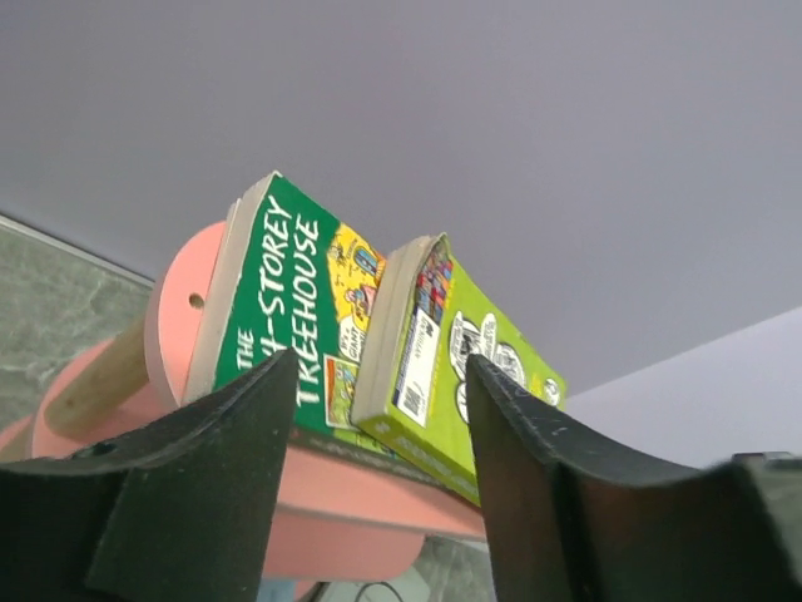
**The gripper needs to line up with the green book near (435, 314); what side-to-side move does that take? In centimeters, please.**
Maybe 2.7cm to the right.

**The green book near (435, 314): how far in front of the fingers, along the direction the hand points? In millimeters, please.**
Roughly 105mm ahead of the tips.

